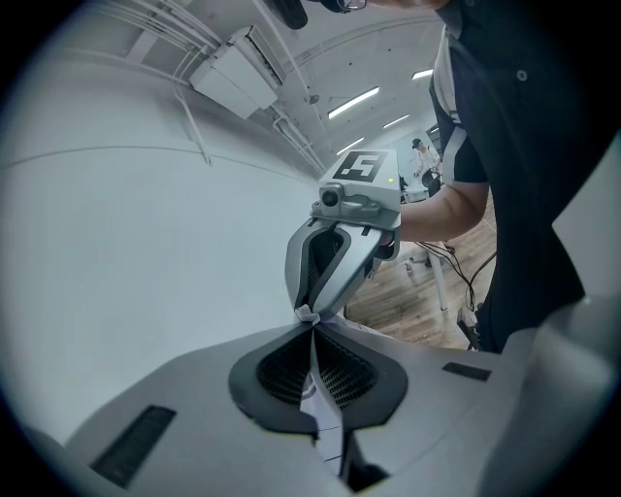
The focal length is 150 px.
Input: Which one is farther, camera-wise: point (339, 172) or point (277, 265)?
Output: point (277, 265)
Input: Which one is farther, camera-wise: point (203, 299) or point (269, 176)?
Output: point (269, 176)
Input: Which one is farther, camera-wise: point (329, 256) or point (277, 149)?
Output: point (277, 149)
